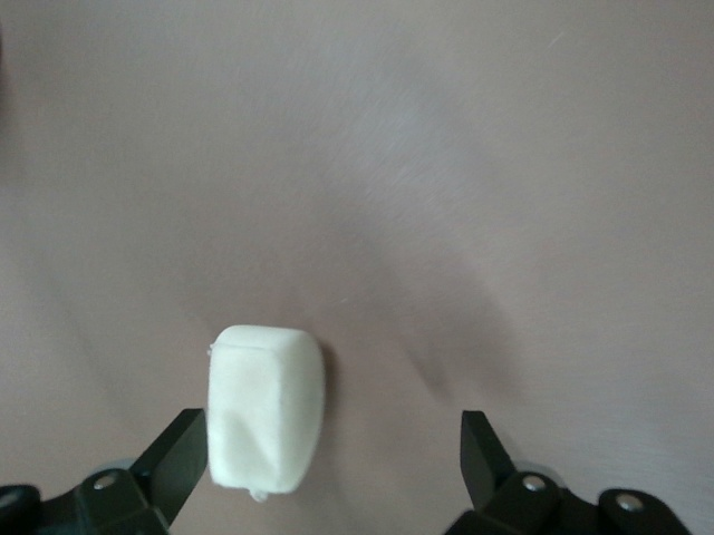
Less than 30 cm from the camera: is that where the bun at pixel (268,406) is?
Yes
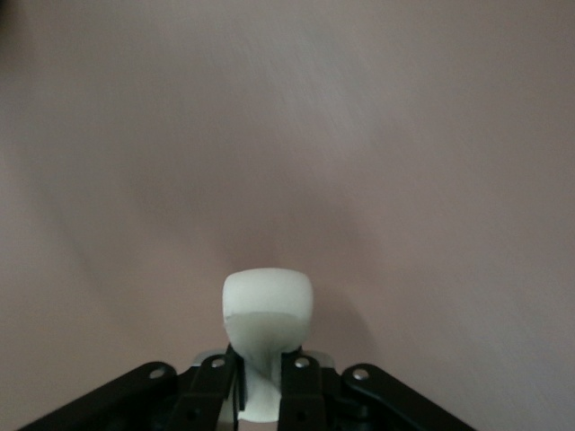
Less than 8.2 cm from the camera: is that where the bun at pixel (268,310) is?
No
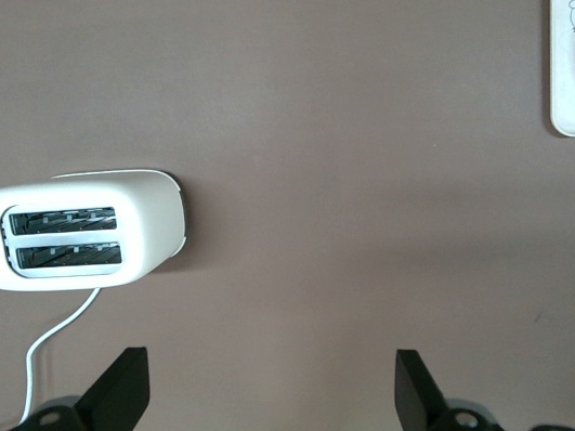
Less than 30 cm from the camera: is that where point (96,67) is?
No
